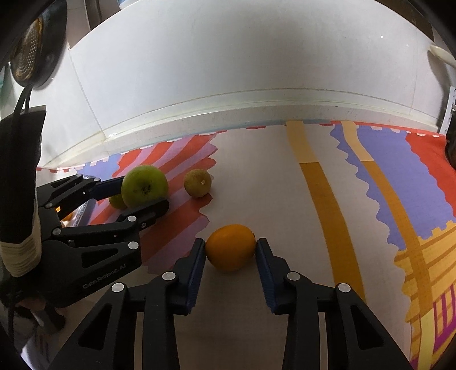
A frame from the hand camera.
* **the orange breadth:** 1.3 inches
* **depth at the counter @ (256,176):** 7.1 inches
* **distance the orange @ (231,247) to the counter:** 3.8 inches
